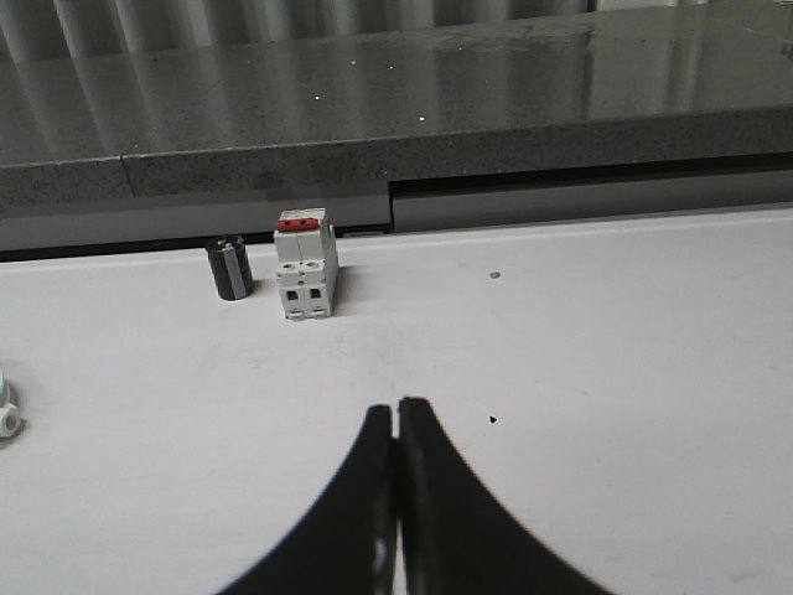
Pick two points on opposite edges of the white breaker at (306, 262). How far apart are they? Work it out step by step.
True size ≈ 8.1 cm
Opposite edges: (302, 210), (311, 317)
Size in the image = √((311 − 302)² + (317 − 210)²) = 107 px
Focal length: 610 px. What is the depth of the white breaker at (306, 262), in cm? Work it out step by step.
Distance = focal length × true size / size in the image = 610 × 8.1 / 107 = 46.2 cm
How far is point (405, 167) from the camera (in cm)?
52.6
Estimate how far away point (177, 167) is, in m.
0.531
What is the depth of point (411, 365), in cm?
40.3
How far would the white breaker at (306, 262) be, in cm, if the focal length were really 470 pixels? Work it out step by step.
Distance = focal length × true size / size in the image = 470 × 8.1 / 107 = 35.6 cm
